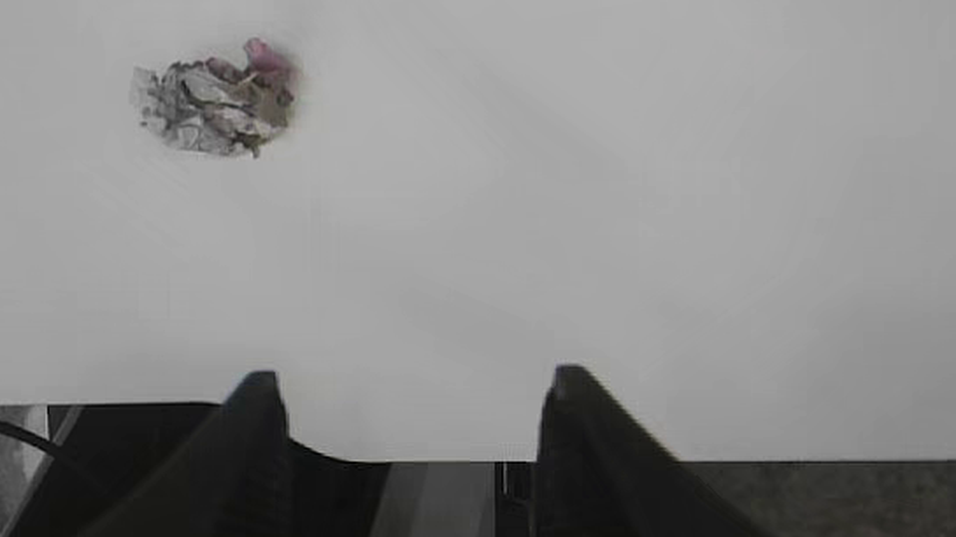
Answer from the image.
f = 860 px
the paper ball at pixel (214, 104) lateral side = Left.
the paper ball at pixel (214, 104) distance along gripper axis = 0.190 m.
